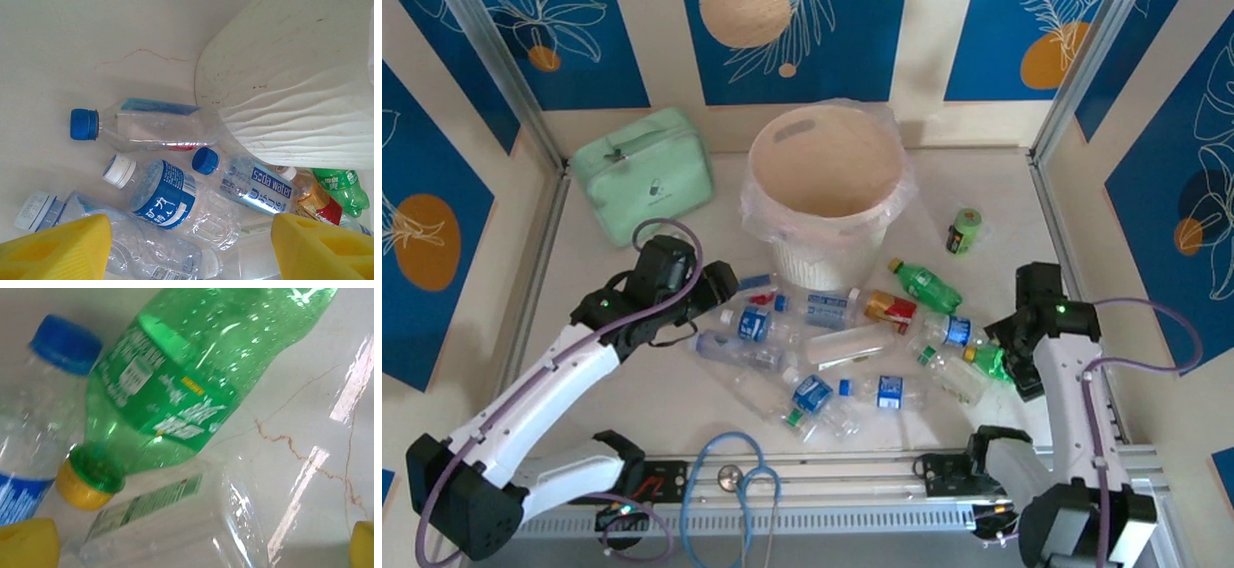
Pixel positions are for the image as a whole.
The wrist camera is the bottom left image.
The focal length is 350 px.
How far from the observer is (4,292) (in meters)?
0.194

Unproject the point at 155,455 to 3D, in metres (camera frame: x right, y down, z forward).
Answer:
(-0.014, 0.012, 0.157)

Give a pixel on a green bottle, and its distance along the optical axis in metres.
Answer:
[202, 375], 0.132 metres

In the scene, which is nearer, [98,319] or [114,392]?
[114,392]

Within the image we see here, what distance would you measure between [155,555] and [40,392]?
91 mm

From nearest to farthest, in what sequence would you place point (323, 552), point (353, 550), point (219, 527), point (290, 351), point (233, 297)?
point (353, 550), point (233, 297), point (219, 527), point (290, 351), point (323, 552)

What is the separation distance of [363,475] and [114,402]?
0.144 metres

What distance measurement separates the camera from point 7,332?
0.200 meters

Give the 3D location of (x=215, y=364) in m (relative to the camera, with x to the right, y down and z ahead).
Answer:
(0.011, -0.024, 0.132)

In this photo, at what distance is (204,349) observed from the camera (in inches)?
5.14

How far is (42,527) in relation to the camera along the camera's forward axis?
89mm

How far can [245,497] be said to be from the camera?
0.681 ft

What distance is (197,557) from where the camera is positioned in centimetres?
15.9

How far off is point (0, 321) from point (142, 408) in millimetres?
120

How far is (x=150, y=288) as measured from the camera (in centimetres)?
18.2

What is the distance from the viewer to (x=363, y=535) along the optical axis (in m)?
0.089

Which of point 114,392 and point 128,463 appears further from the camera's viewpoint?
point 128,463
